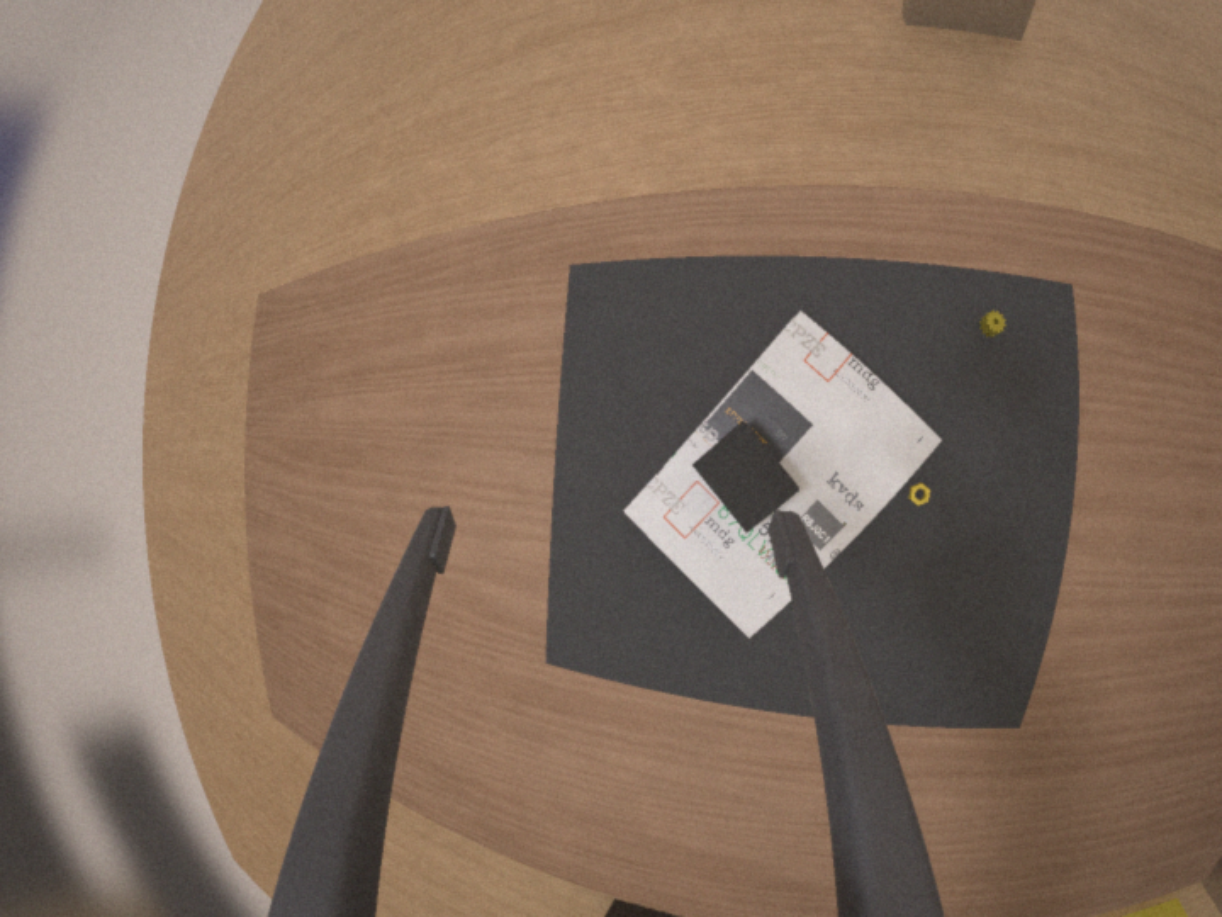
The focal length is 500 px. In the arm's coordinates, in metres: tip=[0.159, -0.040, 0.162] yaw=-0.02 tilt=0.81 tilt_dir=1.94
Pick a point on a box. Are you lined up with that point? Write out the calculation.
Box: pixel (745, 476)
Spot straight below the gripper: (742, 473)
Offset right in the picture ≈ 0.002 m
Offset up in the picture ≈ -0.002 m
Picture right, in the arm's axes = (cos(yaw), sin(yaw)) = (cos(-0.02), sin(-0.02)) = (1.000, -0.020)
Picture up, in the arm's axes = (-sin(yaw), cos(yaw)) = (0.020, 1.000)
Move = offset right × picture right + offset up × picture up = 0.002 × (1.000, -0.020) + (-0.002) × (0.020, 1.000) = (0.002, -0.002) m
Goal = tip + move = (0.159, -0.040) + (0.002, -0.002) = (0.161, -0.042) m
Distance to move = √(0.002² + (-0.002)²) = 0.003 m
Lined up (within 0.02 m)? 0.003 < 0.02, so yes
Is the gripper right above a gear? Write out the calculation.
Gear: pixel (992, 323)
Spot straight below the gripper: (742, 473)
Offset right in the picture ≈ 0.218 m
Offset up in the picture ≈ 0.126 m
Picture right, in the arm's axes = (cos(yaw), sin(yaw)) = (cos(-0.02), sin(-0.02)) = (1.000, -0.020)
Picture up, in the arm's axes = (-sin(yaw), cos(yaw)) = (0.020, 1.000)
Move = offset right × picture right + offset up × picture up = 0.218 × (1.000, -0.020) + 0.126 × (0.020, 1.000) = (0.221, 0.122) m
Goal = tip + move = (0.159, -0.040) + (0.221, 0.122) = (0.380, 0.082) m
Distance to move = √(0.221² + 0.122²) = 0.252 m
Lined up (within 0.02 m)? 0.252 ≥ 0.02, so no
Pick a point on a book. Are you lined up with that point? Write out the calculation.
Book: pixel (817, 445)
Spot straight below the gripper: (742, 473)
Offset right in the picture ≈ 0.057 m
Offset up in the picture ≈ 0.022 m
Picture right, in the arm's axes = (cos(yaw), sin(yaw)) = (cos(-0.02), sin(-0.02)) = (1.000, -0.020)
Picture up, in the arm's axes = (-sin(yaw), cos(yaw)) = (0.020, 1.000)
Move = offset right × picture right + offset up × picture up = 0.057 × (1.000, -0.020) + 0.022 × (0.020, 1.000) = (0.057, 0.021) m
Goal = tip + move = (0.159, -0.040) + (0.057, 0.021) = (0.216, -0.019) m
Distance to move = √(0.057² + 0.021²) = 0.061 m
Lined up (within 0.02 m)? 0.061 ≥ 0.02, so no
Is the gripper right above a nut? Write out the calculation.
Nut: pixel (924, 498)
Spot straight below the gripper: (742, 473)
Offset right in the picture ≈ 0.152 m
Offset up in the picture ≈ -0.020 m
Picture right, in the arm's axes = (cos(yaw), sin(yaw)) = (cos(-0.02), sin(-0.02)) = (1.000, -0.020)
Picture up, in the arm's axes = (-sin(yaw), cos(yaw)) = (0.020, 1.000)
Move = offset right × picture right + offset up × picture up = 0.152 × (1.000, -0.020) + (-0.020) × (0.020, 1.000) = (0.152, -0.023) m
Goal = tip + move = (0.159, -0.040) + (0.152, -0.023) = (0.311, -0.063) m
Distance to move = √(0.152² + (-0.023)²) = 0.154 m
Lined up (within 0.02 m)? 0.154 ≥ 0.02, so no
